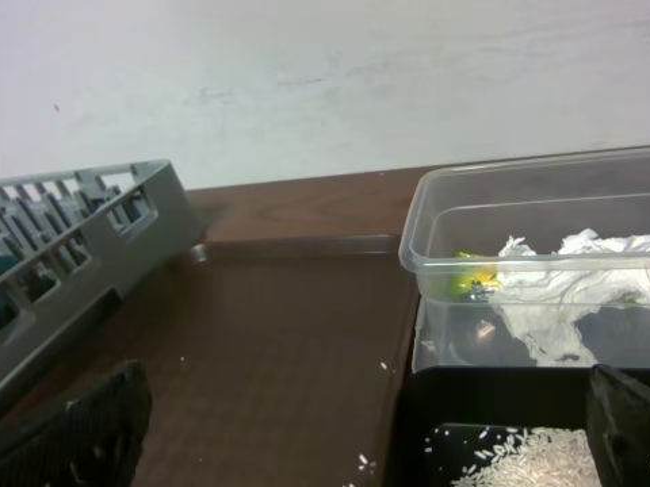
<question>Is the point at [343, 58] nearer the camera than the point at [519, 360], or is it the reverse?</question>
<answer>That would be the point at [519, 360].</answer>
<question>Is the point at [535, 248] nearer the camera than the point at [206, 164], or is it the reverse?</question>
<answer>That would be the point at [535, 248].</answer>
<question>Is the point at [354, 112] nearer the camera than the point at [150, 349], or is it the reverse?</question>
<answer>That would be the point at [150, 349].</answer>
